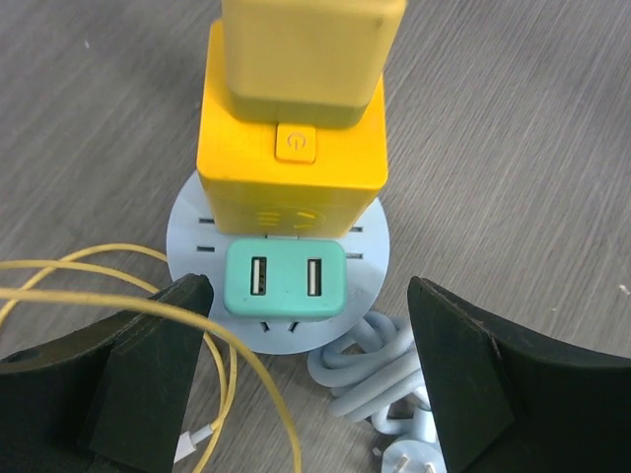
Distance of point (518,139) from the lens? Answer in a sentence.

Point (518,139) sits 24.4 cm from the camera.

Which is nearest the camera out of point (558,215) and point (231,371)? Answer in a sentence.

Comparing point (558,215) and point (231,371), the smaller distance from the camera belongs to point (231,371).

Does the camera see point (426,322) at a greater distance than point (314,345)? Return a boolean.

false

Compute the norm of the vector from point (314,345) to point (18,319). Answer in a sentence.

A straight line from point (314,345) to point (18,319) would be 13.8 cm long.

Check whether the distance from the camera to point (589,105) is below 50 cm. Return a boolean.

true

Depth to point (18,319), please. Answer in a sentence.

Seen from the camera, point (18,319) lies at a depth of 17.7 cm.

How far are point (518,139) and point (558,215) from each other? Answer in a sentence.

The 3D distance between point (518,139) and point (558,215) comes to 5.4 cm.

